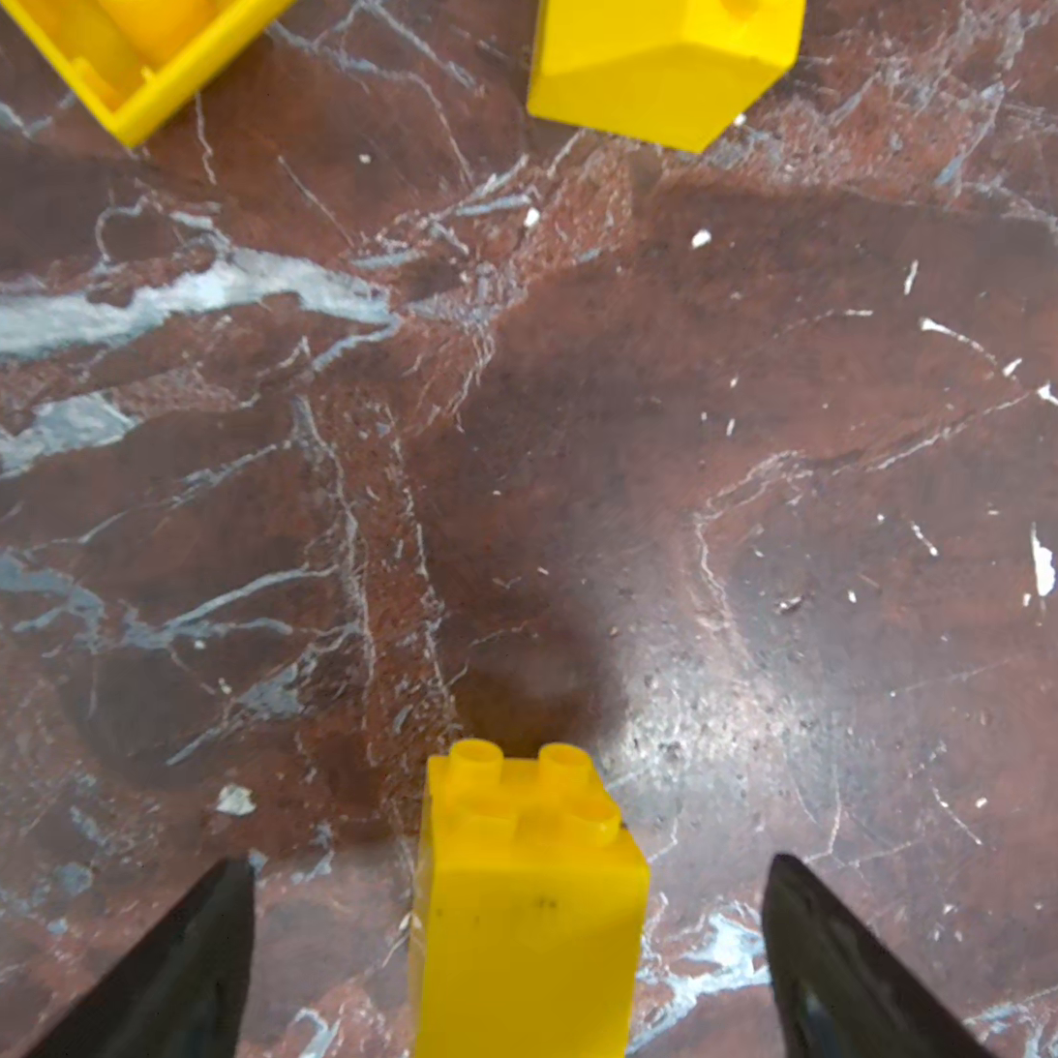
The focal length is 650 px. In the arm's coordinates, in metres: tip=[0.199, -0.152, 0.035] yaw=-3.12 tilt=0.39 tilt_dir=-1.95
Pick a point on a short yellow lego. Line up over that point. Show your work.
Short yellow lego: pixel (138, 22)
Going straight down, the gripper lands at: (501, 903)
Offset right in the image ≈ -0.045 m
Offset up in the image ≈ 0.111 m
Image right, in the arm's axes = (cos(yaw), sin(yaw)) = (cos(-3.12), sin(-3.12)) = (-1.000, -0.022)
Image up, in the arm's axes = (-sin(yaw), cos(yaw)) = (0.022, -1.000)
Move = offset right × image right + offset up × image up = -0.045 × (-1.000, -0.022) + 0.111 × (0.022, -1.000) = (0.047, -0.110) m
New position = tip + move = (0.199, -0.152) + (0.047, -0.110) = (0.246, -0.262) m
Length of the move = √(0.047² + (-0.110)²) = 0.120 m
Lined up already (within 0.02 m)? 0.120 ≥ 0.02, so no
